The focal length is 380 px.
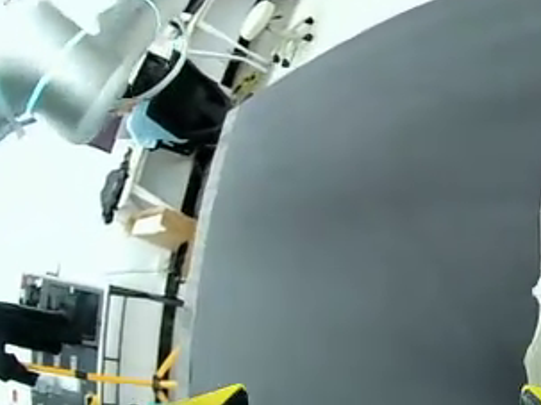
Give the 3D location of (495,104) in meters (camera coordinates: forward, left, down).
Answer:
(0.342, -0.231, -0.114)

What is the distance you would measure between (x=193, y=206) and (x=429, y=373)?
3.14 meters

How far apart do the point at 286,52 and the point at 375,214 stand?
8.714ft

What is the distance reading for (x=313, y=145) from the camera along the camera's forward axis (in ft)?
2.00

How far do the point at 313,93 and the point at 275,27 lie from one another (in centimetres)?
276.7

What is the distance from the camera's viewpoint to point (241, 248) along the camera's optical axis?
27.82 inches

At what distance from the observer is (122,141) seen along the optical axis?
9.683 feet

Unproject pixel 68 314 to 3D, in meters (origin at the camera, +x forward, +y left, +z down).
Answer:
(2.252, 1.441, 0.679)

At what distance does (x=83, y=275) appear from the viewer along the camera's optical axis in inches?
109.05

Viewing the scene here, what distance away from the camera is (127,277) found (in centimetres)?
300.5

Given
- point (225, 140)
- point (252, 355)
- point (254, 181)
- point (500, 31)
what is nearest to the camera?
point (500, 31)

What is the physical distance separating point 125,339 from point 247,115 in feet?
8.70

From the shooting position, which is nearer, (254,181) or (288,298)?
(288,298)

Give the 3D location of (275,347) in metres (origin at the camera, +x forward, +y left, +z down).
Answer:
(0.534, -0.001, 0.212)

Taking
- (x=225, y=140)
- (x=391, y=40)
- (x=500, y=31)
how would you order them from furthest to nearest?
(x=225, y=140), (x=391, y=40), (x=500, y=31)

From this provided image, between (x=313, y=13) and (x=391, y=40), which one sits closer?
(x=391, y=40)

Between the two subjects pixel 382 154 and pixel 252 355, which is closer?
pixel 382 154

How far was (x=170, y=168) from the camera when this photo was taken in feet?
10.76

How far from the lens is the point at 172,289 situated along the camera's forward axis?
3132 millimetres

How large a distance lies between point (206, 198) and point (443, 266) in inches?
27.78

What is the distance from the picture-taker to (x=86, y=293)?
237.4 centimetres

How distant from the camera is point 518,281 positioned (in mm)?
267
